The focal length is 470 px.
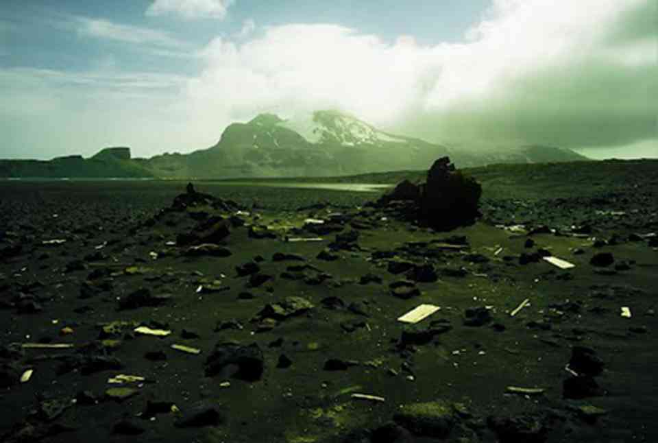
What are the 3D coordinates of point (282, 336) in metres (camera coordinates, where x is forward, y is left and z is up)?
(8.27, 0.83, -2.03)

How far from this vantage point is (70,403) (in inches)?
229

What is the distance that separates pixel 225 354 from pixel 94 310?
4707mm

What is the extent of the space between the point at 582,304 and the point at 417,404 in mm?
5796

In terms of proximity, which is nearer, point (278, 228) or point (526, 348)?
point (526, 348)

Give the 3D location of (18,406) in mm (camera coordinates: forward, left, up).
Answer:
(5859, 3882, -2312)

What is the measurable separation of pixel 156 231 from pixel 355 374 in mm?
15876

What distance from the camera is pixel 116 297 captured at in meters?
11.1

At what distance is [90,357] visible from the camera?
275 inches

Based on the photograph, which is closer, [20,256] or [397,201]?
[20,256]

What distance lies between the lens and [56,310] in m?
10.1

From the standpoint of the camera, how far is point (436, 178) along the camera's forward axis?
22.5 metres

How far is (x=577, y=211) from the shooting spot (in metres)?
29.7

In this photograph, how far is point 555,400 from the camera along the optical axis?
571cm

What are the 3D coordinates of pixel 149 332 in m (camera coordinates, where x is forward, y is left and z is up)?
(8.40, 3.22, -2.00)

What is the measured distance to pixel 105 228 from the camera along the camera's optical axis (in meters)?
25.1

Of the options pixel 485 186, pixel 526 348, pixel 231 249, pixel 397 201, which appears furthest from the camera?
pixel 485 186

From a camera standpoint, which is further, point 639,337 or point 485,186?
point 485,186

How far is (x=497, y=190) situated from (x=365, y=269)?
54.3m

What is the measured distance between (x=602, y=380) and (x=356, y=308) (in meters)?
4.53

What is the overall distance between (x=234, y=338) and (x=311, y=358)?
1657mm

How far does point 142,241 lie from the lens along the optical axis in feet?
60.6

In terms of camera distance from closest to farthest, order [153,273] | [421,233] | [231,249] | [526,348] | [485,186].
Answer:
[526,348]
[153,273]
[231,249]
[421,233]
[485,186]
